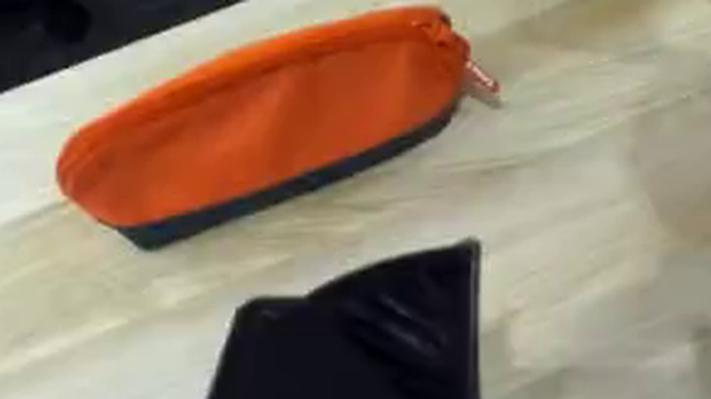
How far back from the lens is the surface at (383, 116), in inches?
20.3
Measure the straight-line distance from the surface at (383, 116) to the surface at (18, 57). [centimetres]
130.4
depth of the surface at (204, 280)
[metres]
0.550
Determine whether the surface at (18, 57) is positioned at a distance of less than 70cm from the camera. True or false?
False.
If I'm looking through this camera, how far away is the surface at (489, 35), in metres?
0.567
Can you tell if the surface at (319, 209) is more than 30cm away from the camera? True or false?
True.
